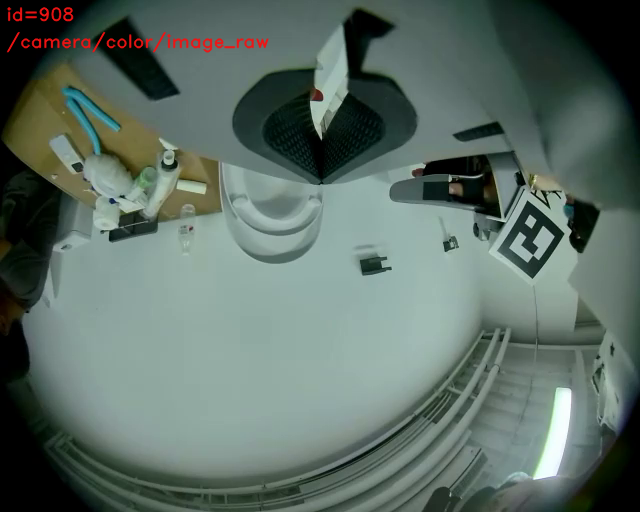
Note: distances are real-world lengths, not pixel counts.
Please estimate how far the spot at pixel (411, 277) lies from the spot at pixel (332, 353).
approx. 79cm

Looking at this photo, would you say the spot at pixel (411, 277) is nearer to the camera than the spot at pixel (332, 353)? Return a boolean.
false

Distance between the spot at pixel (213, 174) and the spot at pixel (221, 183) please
approx. 12cm

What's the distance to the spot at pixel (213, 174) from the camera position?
approx. 44cm

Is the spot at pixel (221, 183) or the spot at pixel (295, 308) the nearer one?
the spot at pixel (221, 183)

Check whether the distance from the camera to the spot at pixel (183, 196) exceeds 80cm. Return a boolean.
false

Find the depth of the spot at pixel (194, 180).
approx. 40cm

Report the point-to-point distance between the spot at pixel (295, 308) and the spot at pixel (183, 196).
approx. 71cm

